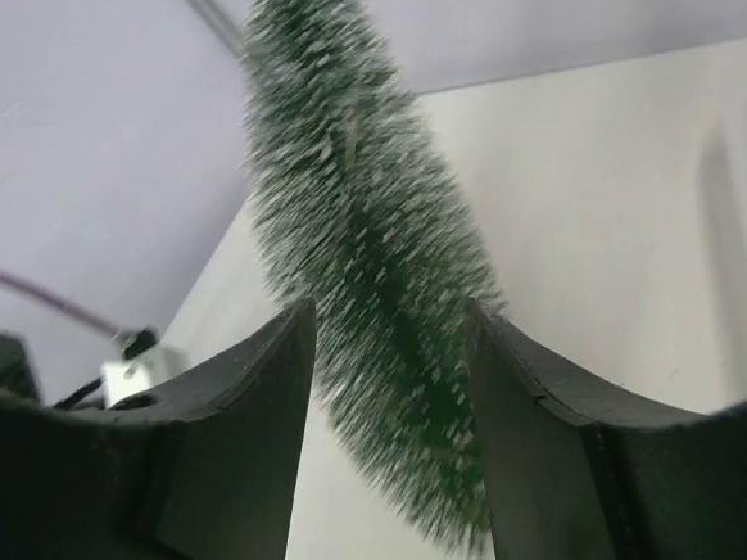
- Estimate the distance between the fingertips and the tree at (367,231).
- Estimated at 0.054 meters.
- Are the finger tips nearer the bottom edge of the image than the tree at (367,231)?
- Yes.
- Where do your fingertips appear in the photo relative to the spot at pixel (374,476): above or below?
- In the photo, the fingertips are above the spot at pixel (374,476).
